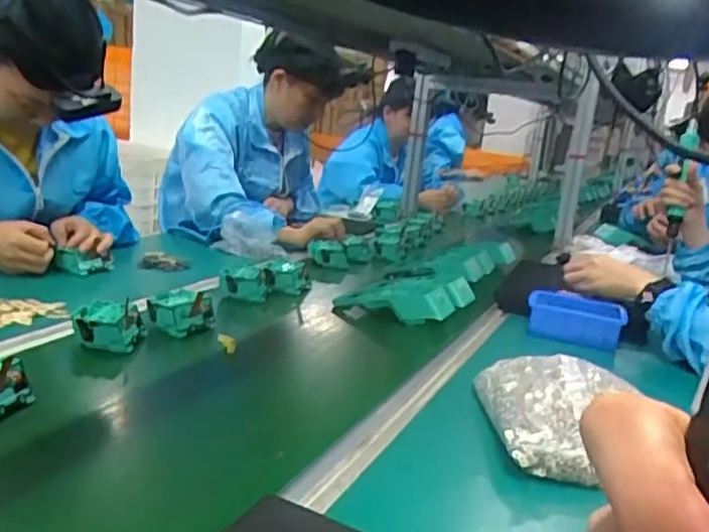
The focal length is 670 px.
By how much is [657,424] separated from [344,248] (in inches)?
50.17

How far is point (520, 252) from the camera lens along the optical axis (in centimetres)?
213.3

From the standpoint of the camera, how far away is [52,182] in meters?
1.182

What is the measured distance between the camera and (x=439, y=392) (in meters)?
0.816

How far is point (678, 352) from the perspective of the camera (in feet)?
3.365

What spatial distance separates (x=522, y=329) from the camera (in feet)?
3.519

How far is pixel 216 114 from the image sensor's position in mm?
1491

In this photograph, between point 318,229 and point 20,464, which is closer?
point 20,464

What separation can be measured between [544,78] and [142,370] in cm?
147.8

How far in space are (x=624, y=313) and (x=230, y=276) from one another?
62.5cm

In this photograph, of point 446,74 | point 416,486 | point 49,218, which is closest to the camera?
point 416,486

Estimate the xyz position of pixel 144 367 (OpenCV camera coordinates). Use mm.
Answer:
(-248, 119, 794)

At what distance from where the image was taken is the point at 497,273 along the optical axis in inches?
53.83

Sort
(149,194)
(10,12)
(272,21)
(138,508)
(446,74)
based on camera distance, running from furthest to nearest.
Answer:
1. (149,194)
2. (446,74)
3. (272,21)
4. (10,12)
5. (138,508)

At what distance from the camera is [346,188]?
2262 mm

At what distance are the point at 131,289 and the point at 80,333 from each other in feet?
1.064

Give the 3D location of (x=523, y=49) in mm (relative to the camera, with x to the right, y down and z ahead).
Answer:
(268, -343, 1069)

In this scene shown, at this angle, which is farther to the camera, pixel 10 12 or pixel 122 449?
pixel 10 12

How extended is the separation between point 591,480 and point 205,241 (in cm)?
98.4

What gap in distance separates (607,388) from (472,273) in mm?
579

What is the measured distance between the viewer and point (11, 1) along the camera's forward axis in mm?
928

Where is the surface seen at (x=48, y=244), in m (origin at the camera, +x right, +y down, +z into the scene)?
(-0.484, -0.034, 1.066)

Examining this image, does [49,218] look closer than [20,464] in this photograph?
No
